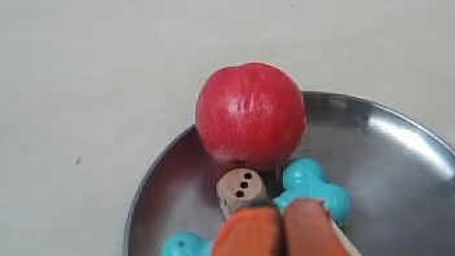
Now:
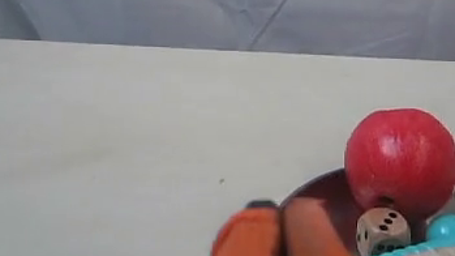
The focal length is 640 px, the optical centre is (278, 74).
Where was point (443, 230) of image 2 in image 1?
[297, 176]
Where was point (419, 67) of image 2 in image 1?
out of view
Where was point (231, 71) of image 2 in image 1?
[69, 6]
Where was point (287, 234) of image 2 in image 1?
on the gripper
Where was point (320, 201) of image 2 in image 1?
[180, 164]
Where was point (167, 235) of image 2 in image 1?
[32, 244]
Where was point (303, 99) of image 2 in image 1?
[152, 29]
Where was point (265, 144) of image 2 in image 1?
[118, 100]
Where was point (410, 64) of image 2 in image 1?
out of view
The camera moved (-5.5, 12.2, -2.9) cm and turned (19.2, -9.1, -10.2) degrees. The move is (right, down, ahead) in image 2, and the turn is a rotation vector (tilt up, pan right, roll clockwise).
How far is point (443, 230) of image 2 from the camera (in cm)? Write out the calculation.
Match in image 1: (297, 176)
Lens distortion: small
Without the rotation = (297, 176) rotated by (-19.2, 9.1, 10.2) degrees = (367, 433)
Shift in y = 433 - 230 = 203 px
Pixels from centre = 433 - 74 = 359 px
Depth = (focal length * move down - pixels from centre * move ahead) / shift = (640 * 12.2 - 359 * (-2.9)) / 203 = (7808 - (-1041.1)) / 203 = 8849.1 / 203 = 43.6 cm
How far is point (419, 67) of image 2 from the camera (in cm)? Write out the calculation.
Match in image 1: out of view, so can't triangulate
Depth ≈ 72.5 cm
